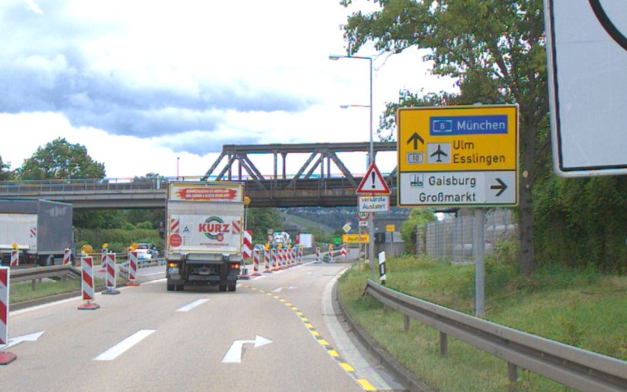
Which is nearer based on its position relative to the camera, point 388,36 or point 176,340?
point 176,340

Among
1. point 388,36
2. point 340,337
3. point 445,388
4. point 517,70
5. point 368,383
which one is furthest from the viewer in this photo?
point 388,36

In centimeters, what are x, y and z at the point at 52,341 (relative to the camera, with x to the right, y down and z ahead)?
(-438, 232, 1864)

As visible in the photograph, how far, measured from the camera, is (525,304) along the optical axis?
74.8 ft

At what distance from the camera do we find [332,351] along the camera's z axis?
1750 cm

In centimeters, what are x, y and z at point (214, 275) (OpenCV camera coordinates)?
(-325, 247, 3679)

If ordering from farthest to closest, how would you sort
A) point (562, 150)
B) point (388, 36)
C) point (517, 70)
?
point (388, 36)
point (517, 70)
point (562, 150)

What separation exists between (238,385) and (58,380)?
85.6 inches

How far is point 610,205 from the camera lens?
33339 millimetres

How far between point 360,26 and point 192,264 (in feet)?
38.9

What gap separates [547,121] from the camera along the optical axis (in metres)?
7.53

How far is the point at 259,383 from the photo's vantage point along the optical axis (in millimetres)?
13364

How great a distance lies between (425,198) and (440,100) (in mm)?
6390

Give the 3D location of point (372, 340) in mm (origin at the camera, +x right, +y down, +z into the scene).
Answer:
(965, 2248, 18418)

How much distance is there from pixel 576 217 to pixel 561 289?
35.7 ft

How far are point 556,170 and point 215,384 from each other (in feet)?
22.0

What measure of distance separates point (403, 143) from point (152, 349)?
852 cm

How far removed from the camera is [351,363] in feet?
51.9

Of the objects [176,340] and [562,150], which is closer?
[562,150]

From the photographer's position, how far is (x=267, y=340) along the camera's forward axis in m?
19.4

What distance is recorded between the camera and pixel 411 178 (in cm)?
2389

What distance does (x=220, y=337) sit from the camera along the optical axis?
2004cm

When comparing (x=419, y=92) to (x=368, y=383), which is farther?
(x=419, y=92)
